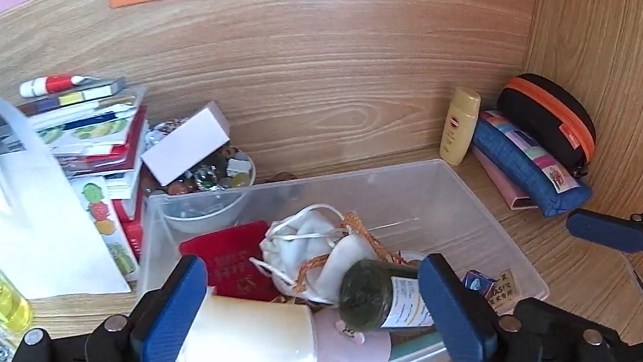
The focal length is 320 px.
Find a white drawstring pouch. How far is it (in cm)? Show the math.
Pixel: (308, 235)
Endpoints: (278, 289), (341, 226)
Apparent size = √((341 - 278)² + (289 - 226)²) = 89 px
True size ≈ 5.4 cm
Distance from the camera = focal length × true size / apparent size = 320 × 5.4 / 89 = 19.4 cm
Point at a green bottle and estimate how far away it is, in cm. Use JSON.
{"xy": [378, 293], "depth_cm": 15.3}
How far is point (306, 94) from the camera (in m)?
0.33
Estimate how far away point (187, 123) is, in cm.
23.7
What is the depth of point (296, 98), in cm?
33.0
